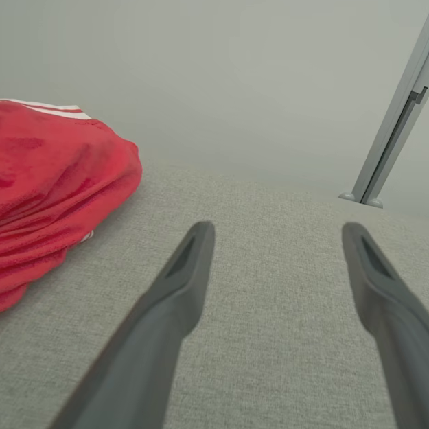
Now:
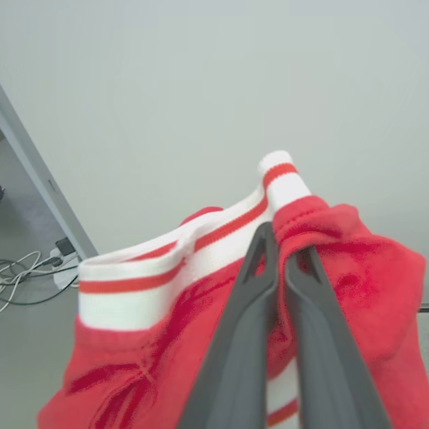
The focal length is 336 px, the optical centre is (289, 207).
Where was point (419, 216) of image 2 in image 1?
[287, 124]
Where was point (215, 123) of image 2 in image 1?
out of view
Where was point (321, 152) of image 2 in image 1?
[208, 12]
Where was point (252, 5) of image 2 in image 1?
out of view
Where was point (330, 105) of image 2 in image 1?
out of view
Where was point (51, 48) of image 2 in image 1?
out of view
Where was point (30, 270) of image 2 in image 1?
out of view
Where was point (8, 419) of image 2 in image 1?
out of view
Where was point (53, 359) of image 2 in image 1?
out of view
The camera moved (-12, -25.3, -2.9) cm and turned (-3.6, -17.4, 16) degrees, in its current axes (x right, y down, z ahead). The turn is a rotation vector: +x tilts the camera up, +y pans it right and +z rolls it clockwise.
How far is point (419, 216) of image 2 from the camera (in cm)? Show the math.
Same point in image 1: (287, 124)
Lens distortion: small
With the camera's turn undone = (287, 124) rotated by (3.6, 17.4, -16) degrees = (364, 87)
Shift in y = 87 - 216 = -129 px
Pixels from centre = 87 - 207 = -120 px
Depth = (focal length * move down - pixels from centre * move ahead) / shift = (336 * (-25.3) - (-120) * (-2.9)) / (-129) = (-8500.8 - 348) / (-129) = -8848.8 / (-129) = 68.6 cm
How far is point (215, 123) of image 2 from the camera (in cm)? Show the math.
Same point in image 1: out of view, so can't triangulate
Estimated depth ~ 62.2 cm
